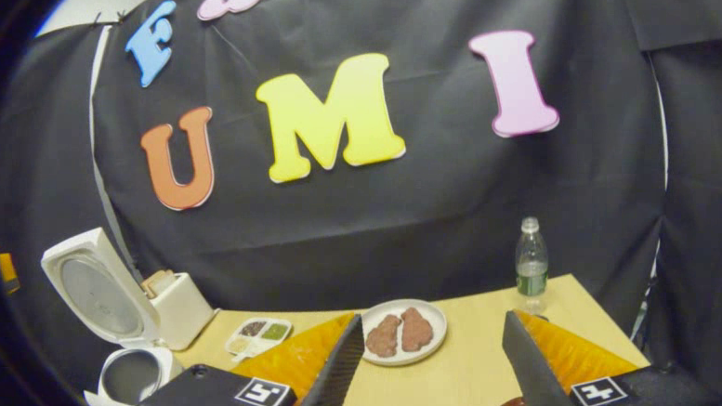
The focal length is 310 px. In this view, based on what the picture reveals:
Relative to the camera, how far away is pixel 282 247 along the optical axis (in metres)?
0.792

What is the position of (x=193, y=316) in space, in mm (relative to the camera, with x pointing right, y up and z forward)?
(-491, -345, 684)

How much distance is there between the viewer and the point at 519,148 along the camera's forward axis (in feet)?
2.071

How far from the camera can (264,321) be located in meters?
0.695

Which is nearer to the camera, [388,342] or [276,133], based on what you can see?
[388,342]

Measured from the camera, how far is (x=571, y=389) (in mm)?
55

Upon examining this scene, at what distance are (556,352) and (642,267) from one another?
37.04 inches

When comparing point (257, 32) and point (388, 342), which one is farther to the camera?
point (257, 32)

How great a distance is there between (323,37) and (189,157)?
0.534m

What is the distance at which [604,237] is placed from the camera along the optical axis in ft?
2.002

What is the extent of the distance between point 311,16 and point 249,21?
0.669ft

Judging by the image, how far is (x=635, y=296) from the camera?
614 mm

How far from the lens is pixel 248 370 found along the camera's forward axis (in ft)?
0.296

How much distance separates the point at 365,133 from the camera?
71.9 cm

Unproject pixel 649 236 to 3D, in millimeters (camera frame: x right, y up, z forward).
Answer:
(837, -119, 570)

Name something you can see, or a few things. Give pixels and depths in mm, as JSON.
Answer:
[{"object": "plate", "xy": [402, 334], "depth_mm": 534}, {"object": "bottle", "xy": [531, 260], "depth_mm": 449}]

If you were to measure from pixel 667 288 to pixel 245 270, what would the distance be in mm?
1309
